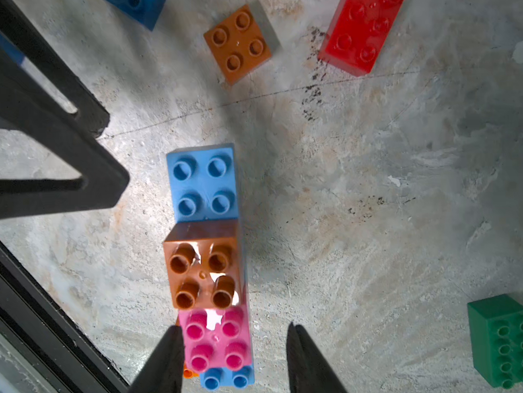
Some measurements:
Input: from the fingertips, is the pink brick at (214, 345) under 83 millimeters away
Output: yep
